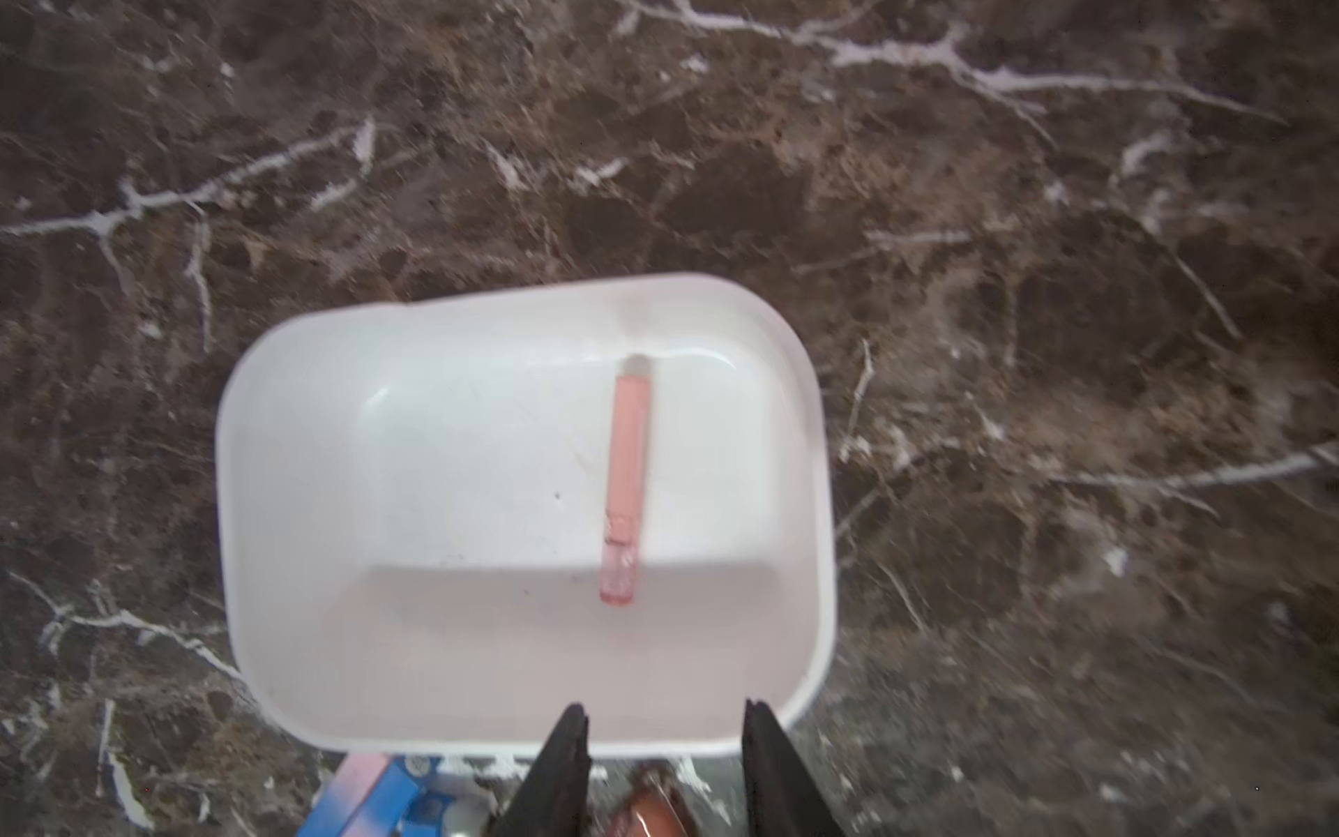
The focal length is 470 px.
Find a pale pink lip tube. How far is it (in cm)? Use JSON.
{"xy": [625, 495], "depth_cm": 23.1}
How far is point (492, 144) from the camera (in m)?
0.249
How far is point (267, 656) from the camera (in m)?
0.198
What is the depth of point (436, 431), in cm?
24.9
